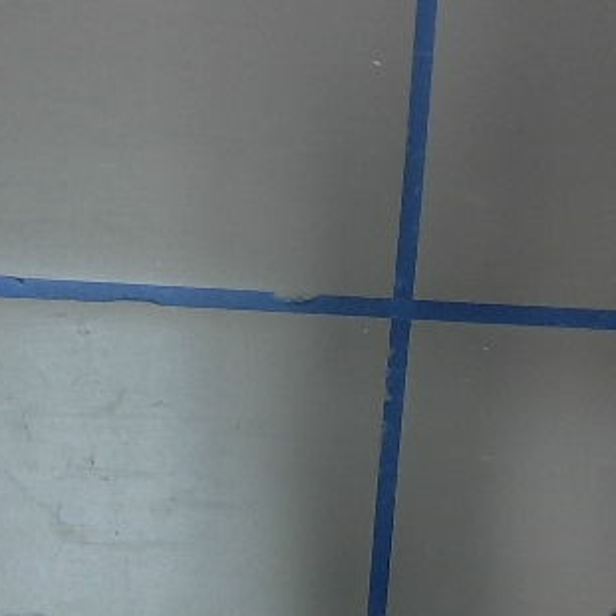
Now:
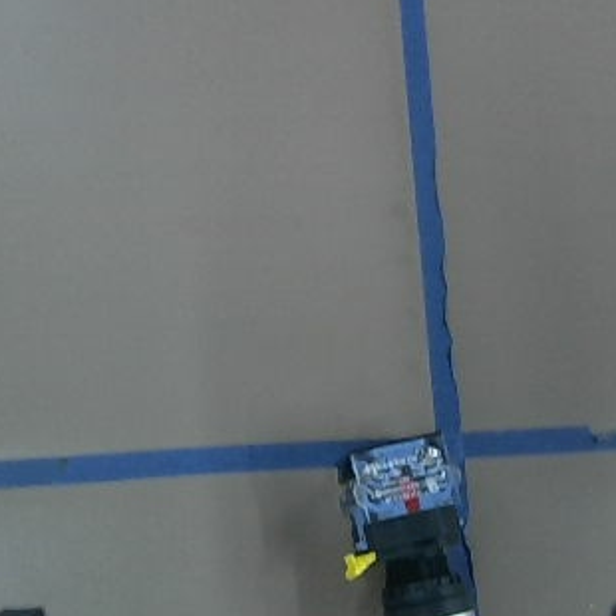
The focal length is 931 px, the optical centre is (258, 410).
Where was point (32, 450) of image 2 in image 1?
[586, 302]
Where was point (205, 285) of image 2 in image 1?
out of view
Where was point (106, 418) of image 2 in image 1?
out of view
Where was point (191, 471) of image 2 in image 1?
out of view
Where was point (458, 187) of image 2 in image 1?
out of view
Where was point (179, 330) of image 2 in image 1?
out of view
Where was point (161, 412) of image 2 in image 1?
out of view
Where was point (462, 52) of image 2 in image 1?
out of view
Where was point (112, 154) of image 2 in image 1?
out of view
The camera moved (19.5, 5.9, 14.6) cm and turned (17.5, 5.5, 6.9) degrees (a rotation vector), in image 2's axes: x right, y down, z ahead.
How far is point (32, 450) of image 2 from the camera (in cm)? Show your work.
Same point in image 1: (586, 302)
Lens distortion: small
With the camera's turn undone = (586, 302) rotated by (-17.5, -5.5, -6.9) degrees = (492, 555)
Parallax in x = 492 − 32 = 460 px
Pixels from centre = 492 − 258 = 234 px
Depth = (focal length × move right − pixels from centre × move ahead) / parallax = (931 × 19.5 − 234 × 14.6) / 460 = (18154.5 − 3416.4) / 460 = 14738.1 / 460 = 32.0 cm
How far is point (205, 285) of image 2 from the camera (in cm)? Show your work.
Same point in image 1: out of view, so can't triangulate
Depth ≈ 33.6 cm
